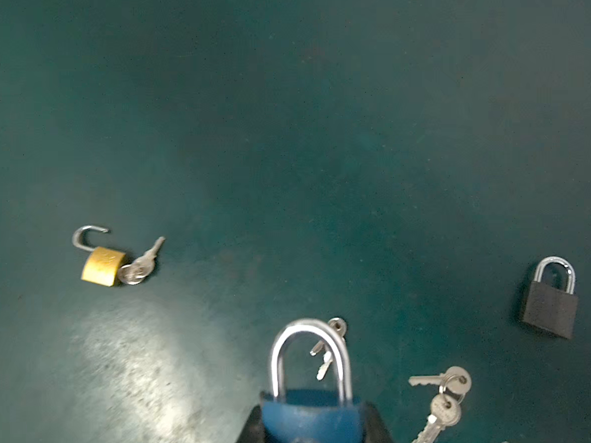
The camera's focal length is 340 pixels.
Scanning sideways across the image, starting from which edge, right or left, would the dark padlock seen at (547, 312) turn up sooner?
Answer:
Right.
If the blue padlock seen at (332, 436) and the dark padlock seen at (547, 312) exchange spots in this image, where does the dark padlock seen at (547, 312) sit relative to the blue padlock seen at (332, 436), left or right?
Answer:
Left.
